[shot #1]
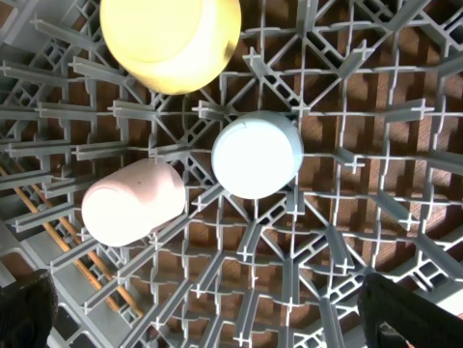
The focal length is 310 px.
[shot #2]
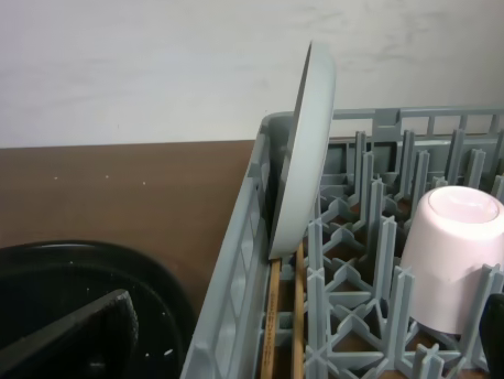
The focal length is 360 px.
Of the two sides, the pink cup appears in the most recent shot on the right.
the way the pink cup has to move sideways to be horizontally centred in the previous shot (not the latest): right.
